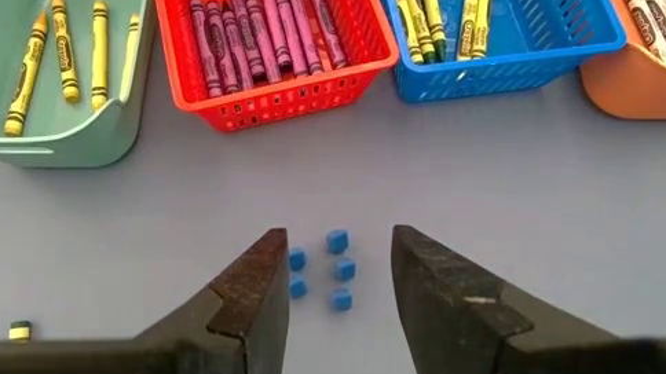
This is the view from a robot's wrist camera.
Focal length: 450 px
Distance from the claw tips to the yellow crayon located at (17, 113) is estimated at 24.5 cm.
